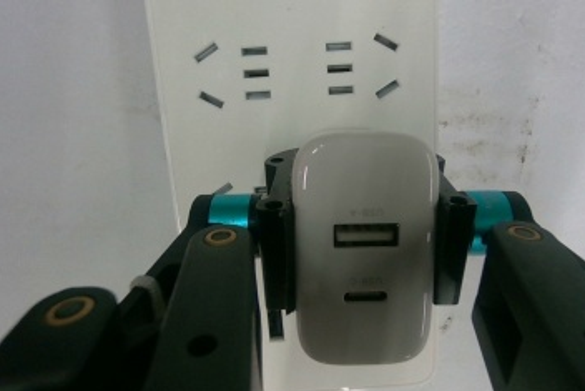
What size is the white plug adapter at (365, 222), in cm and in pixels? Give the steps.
Real size ≈ 5.9 cm
Opposite edges: (365, 133), (365, 363)
Apparent size = 363 − 133 = 230 px
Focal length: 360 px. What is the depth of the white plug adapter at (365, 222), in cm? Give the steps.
Distance from the camera = focal length × real size ÷ apparent size = 360 × 5.9 ÷ 230 = 9.2 cm
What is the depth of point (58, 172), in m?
0.140
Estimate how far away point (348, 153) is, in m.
0.085
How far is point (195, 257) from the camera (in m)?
0.070
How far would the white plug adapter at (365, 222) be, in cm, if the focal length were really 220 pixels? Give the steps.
Distance from the camera = focal length × real size ÷ apparent size = 220 × 5.9 ÷ 230 = 5.6 cm
